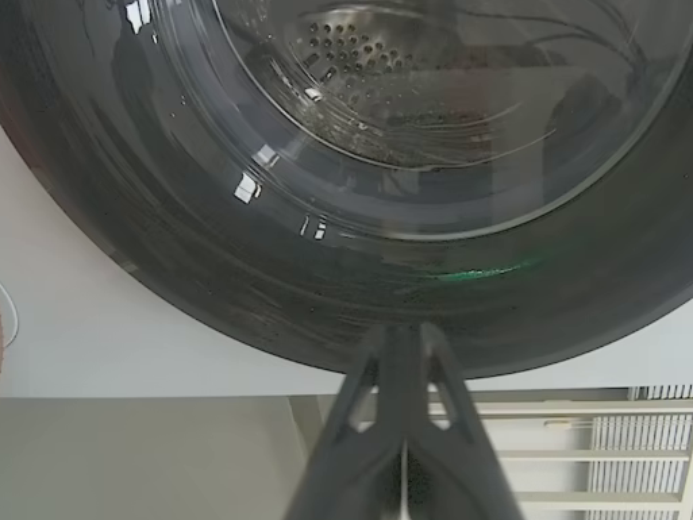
Compute the depth of the white railing at pixel column 604, row 497 in camera coordinates. In cm, please. Reply in plain English.
Answer: 184.3 cm, roughly.
Which one's further back, the spot at pixel column 245, row 361 or the spot at pixel column 12, row 31? Reply in plain English.
Answer: The spot at pixel column 245, row 361 is the more distant one.
camera to the spot at pixel column 682, row 60 distance pls
In cm, please. Reply in plain English.
Answer: Around 36.6 cm.
How far does the spot at pixel column 650, row 516 lie from the point of view of this shot (cm)? Reply in plain English.
Answer: Looks like 184.8 cm.
